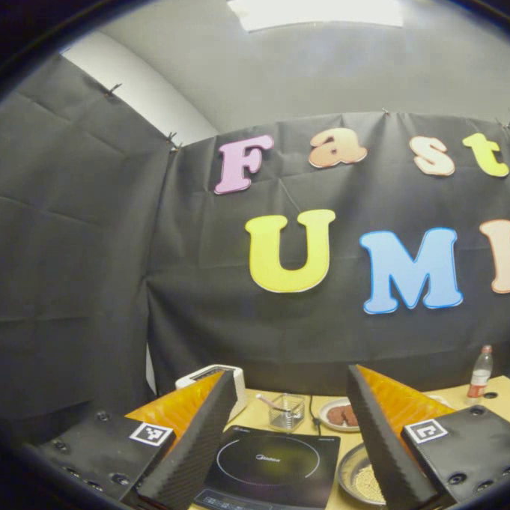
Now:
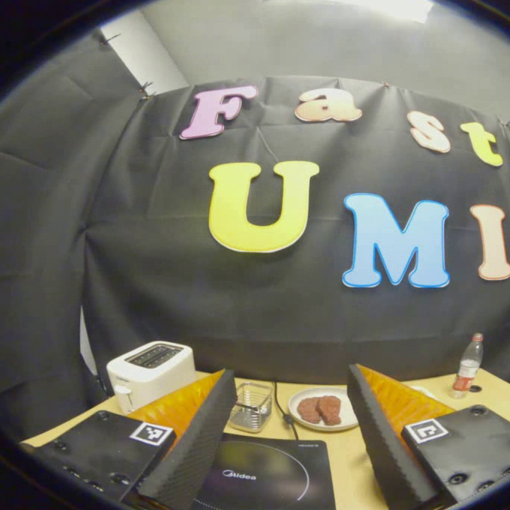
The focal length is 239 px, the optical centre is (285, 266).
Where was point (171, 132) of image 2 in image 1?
[206, 186]
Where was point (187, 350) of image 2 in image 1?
[238, 370]
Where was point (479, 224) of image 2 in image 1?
[489, 240]
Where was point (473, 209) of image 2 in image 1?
[482, 227]
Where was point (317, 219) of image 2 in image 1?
[338, 259]
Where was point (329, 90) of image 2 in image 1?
[335, 131]
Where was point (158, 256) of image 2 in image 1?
[211, 298]
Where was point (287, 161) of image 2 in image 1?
[308, 210]
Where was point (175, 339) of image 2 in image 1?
[228, 363]
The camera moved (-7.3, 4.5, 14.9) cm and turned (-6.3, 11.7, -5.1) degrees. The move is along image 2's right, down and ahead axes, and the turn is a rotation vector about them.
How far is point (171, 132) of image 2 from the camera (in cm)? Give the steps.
Match in image 1: (206, 186)
Lens distortion: too large to triangulate
Depth ≈ 76.1 cm
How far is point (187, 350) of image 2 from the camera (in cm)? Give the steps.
Match in image 1: (238, 370)
Lens distortion: too large to triangulate
Depth ≈ 50.9 cm
